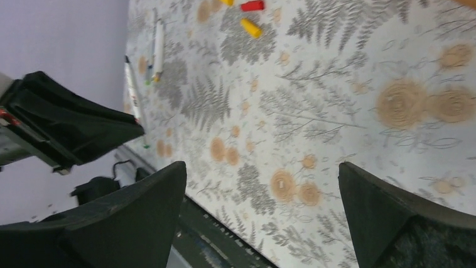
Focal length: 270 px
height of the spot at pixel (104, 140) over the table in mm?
171 millimetres
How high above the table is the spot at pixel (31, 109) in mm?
237 millimetres
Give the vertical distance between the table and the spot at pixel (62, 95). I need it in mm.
209 millimetres
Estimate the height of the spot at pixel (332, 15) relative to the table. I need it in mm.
0 millimetres
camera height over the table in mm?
264 millimetres
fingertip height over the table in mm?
160 millimetres
